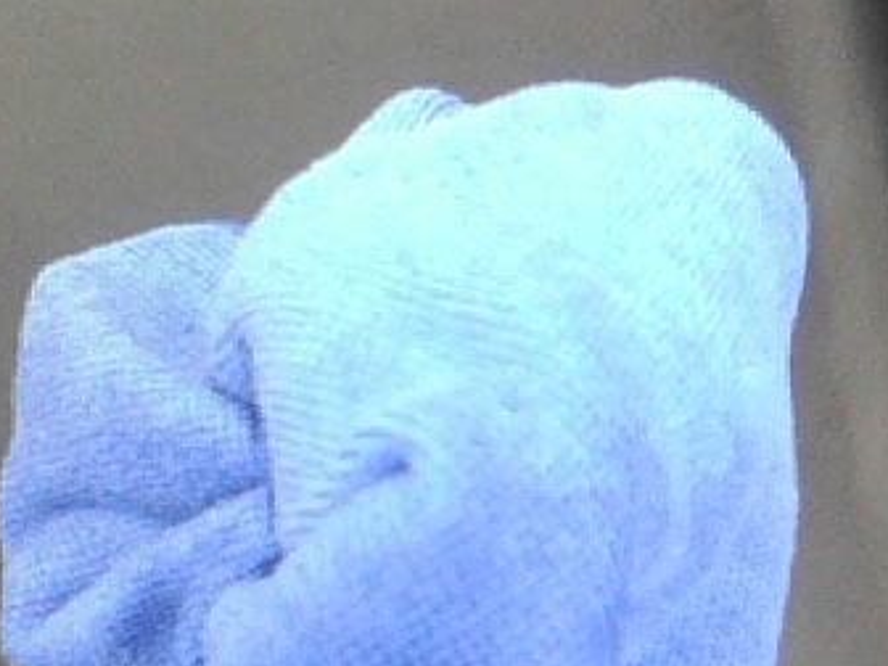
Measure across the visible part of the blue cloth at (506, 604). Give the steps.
Actual size ~ 8.0 cm
Endpoints: (2, 585), (781, 615)
Size in pixels = sqrt((781 - 2)**2 + (615 - 585)**2) = 780 px
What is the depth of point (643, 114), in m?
0.13
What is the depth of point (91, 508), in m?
0.12
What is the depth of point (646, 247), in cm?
12.0
